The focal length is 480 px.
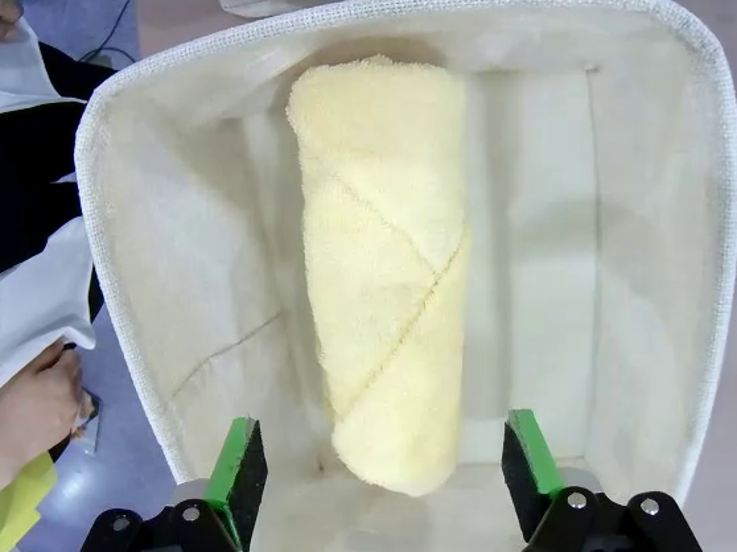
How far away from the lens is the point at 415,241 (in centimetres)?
20.9

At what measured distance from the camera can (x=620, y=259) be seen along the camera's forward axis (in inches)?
8.92

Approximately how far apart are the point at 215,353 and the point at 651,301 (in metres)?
0.206

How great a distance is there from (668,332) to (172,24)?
316 mm

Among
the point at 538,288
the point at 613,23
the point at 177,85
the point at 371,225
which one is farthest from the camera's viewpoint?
the point at 538,288

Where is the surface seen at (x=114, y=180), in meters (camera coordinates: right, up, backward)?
(-0.093, 0.036, -0.157)

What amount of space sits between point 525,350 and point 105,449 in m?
1.798

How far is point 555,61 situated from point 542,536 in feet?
0.681

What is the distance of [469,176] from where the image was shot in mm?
260

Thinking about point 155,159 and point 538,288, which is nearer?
point 155,159

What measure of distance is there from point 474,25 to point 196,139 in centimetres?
13.3

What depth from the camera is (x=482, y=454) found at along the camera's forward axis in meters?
0.320

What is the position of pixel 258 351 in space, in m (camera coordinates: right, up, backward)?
(-0.062, -0.042, -0.263)

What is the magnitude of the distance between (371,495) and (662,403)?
20.6 centimetres

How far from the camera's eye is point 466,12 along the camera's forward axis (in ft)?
0.390

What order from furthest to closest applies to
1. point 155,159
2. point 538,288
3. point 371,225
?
point 538,288, point 371,225, point 155,159

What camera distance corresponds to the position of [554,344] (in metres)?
0.283

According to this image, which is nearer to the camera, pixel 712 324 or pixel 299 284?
pixel 712 324

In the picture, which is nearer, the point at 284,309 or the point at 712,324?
the point at 712,324

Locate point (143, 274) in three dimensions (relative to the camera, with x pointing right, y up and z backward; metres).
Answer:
(-0.089, 0.001, -0.175)

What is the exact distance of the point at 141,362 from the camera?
169 mm

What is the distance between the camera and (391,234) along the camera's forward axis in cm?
20.8

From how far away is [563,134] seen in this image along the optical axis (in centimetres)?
24.3
